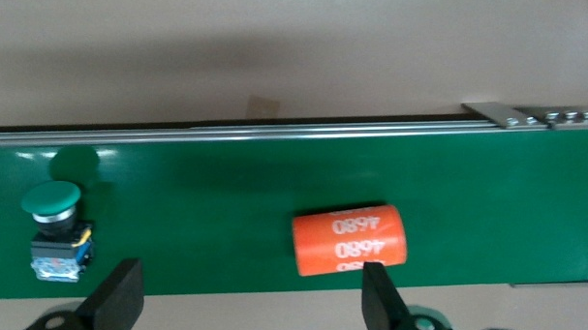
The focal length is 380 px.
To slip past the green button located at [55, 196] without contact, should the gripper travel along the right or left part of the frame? right
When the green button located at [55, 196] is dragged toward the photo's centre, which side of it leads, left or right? right
